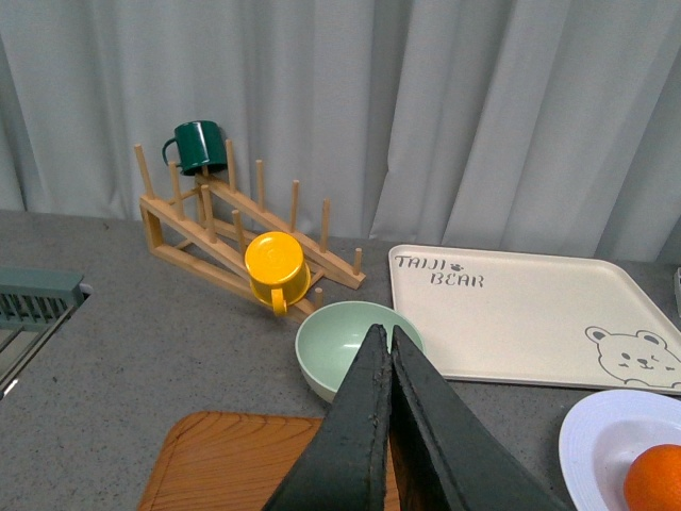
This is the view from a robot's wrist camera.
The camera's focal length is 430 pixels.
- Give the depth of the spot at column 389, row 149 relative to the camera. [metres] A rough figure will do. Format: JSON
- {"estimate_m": 0.64}
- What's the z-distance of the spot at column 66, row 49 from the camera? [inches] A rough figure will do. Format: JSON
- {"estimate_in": 24}
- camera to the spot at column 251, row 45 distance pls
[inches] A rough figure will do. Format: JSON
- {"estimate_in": 24}
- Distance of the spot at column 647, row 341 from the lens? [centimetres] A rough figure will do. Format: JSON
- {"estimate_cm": 57}
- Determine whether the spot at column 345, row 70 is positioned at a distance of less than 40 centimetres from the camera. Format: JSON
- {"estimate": false}
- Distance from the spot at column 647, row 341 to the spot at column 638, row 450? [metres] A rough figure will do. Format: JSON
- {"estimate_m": 0.21}
